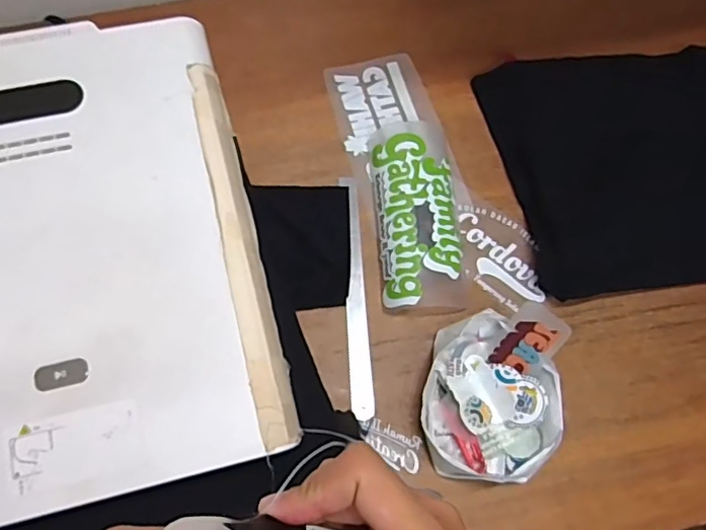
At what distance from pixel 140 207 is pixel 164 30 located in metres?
0.224

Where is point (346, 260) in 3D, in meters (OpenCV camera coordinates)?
(-0.008, -0.005, 0.765)

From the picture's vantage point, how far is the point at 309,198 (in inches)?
31.23

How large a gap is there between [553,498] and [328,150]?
0.544 m

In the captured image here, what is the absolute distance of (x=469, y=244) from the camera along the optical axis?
79.5 cm

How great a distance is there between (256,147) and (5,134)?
1.048ft

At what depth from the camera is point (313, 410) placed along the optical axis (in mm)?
599

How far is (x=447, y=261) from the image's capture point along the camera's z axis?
752 millimetres

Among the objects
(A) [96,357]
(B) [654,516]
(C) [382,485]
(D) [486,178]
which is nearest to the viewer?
(C) [382,485]

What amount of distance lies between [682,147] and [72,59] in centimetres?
79.4

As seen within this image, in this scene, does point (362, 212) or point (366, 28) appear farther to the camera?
point (366, 28)

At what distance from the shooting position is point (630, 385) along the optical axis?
2.466 feet

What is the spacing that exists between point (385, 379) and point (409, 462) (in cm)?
10.5

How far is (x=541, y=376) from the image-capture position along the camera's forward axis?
27.66 inches

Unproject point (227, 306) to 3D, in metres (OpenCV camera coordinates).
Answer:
(-0.124, 0.041, 0.558)

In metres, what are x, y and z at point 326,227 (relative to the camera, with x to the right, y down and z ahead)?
(-0.036, -0.051, 0.779)

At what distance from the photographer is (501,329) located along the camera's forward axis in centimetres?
72.0

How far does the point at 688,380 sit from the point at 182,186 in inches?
26.57

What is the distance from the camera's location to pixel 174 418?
1.737 feet

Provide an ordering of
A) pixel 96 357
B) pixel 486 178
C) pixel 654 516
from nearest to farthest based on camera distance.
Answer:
pixel 96 357 → pixel 654 516 → pixel 486 178

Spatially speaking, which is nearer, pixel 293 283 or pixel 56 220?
pixel 56 220

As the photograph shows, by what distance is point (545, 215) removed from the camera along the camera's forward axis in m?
0.802

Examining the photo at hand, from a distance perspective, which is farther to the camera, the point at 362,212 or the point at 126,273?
the point at 362,212
